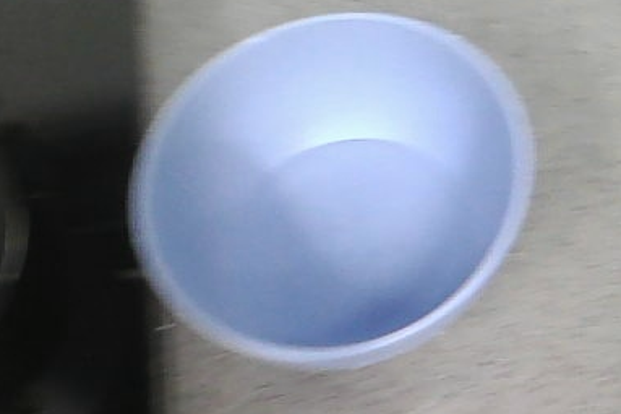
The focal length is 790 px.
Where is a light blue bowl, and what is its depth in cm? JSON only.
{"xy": [331, 192], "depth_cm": 37.2}
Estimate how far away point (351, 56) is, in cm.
33.6
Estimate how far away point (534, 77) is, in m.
0.398
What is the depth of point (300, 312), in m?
0.352
